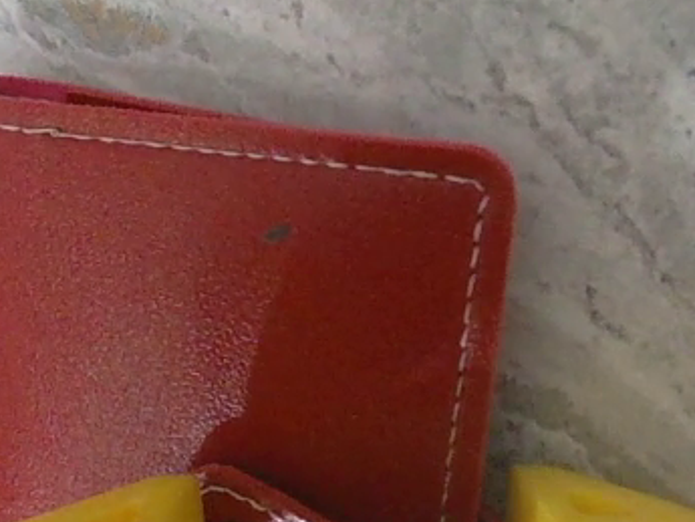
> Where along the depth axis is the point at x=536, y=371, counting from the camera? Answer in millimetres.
91 millimeters
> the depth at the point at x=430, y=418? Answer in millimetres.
84 millimeters
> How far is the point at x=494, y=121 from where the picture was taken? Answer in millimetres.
84 millimeters
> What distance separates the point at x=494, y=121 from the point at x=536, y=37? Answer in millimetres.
10 millimeters
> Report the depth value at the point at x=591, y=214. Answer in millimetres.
83 millimeters
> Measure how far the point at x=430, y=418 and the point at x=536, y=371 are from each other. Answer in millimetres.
16 millimeters
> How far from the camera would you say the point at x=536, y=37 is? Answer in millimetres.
80 millimeters
